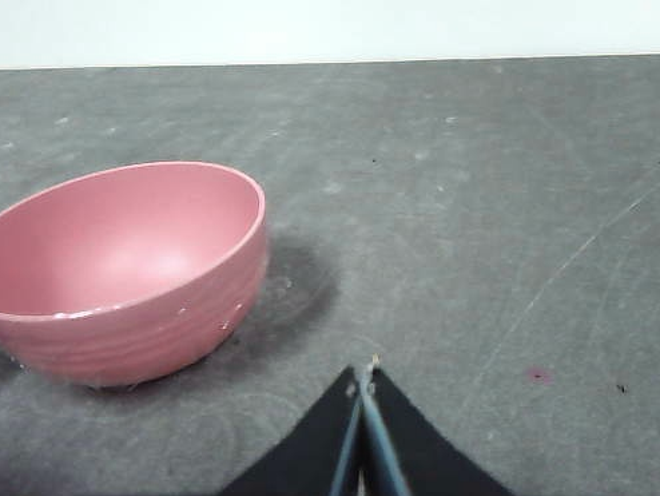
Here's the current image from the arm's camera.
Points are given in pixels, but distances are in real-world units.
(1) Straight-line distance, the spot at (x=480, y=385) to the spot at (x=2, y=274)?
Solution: 24.8 centimeters.
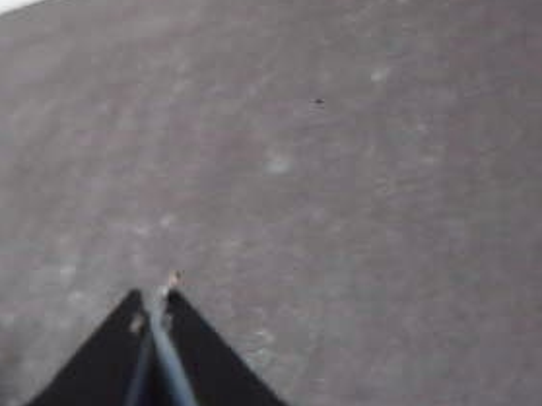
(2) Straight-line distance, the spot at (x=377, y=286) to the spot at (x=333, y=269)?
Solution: 2.8 centimeters.
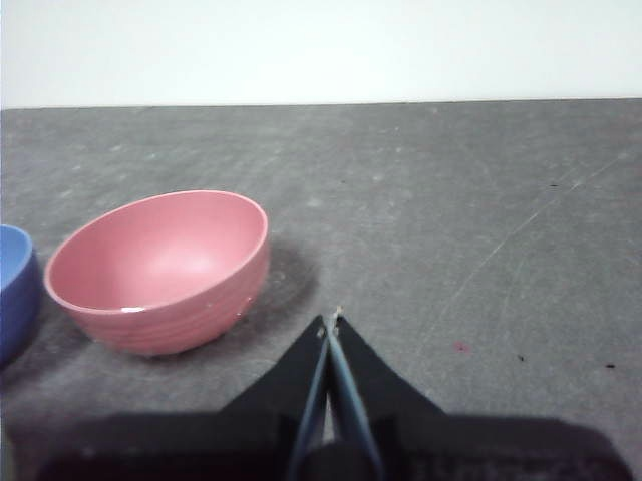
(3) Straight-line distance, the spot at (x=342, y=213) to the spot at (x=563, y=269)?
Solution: 20.9 centimeters.
